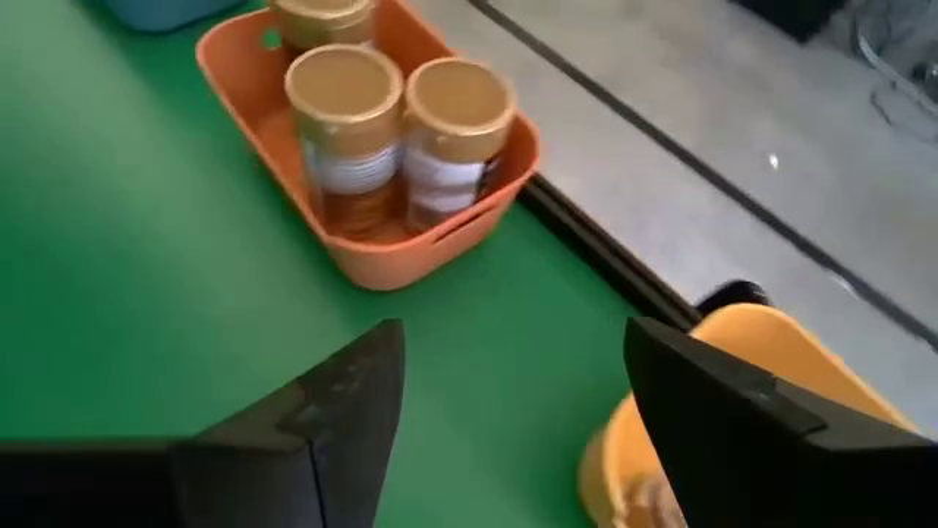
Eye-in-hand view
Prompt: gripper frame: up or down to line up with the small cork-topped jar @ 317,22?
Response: You'd move up.

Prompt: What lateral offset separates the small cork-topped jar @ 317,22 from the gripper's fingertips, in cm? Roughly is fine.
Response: Best guess: 10 centimeters left.

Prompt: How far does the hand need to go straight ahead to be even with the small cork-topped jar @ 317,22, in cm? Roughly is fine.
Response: I'd say 21 centimeters.

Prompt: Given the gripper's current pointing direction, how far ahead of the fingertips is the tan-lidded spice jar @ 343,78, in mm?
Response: Close to 172 millimeters.

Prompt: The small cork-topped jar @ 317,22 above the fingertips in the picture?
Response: Yes.

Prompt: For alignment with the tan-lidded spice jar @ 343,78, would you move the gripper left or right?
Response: Left, that's it.

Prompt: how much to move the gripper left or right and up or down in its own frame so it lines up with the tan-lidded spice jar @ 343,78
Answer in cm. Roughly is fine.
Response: Go 8 centimeters left and 6 centimeters up.

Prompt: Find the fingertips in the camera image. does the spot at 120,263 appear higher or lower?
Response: The spot at 120,263 is higher in the camera image.

